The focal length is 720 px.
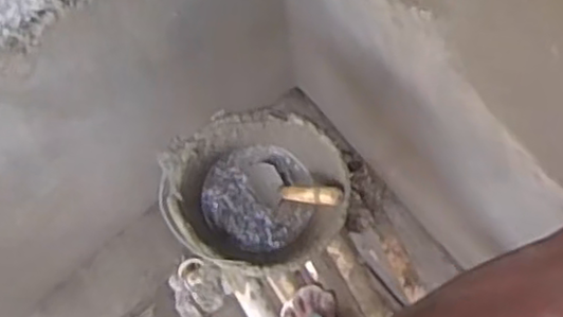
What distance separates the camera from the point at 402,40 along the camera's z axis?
1.322 meters

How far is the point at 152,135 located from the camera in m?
1.961

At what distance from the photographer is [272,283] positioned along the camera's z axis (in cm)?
145.9

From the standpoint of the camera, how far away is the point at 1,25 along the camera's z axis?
1.088 m

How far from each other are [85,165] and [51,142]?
0.961ft

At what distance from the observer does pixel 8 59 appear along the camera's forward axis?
3.850ft

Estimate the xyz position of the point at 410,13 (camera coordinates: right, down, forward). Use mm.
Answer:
(206, -232, 1189)

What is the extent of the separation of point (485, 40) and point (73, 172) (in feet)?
4.010

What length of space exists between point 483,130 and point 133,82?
75.4 centimetres

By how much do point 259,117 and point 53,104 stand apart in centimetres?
43.8

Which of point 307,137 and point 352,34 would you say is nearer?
point 307,137

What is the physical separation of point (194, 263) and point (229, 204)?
0.196 metres

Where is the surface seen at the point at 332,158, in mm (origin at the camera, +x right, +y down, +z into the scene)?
(93, 1, 1329)

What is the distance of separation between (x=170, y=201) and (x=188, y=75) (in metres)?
0.618

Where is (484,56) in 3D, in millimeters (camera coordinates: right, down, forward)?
(292, -145, 1064)

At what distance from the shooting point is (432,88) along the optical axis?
4.595 feet

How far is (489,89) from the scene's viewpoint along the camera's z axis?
1.153 meters

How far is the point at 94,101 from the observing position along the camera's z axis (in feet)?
5.116

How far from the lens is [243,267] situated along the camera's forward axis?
1.274 m
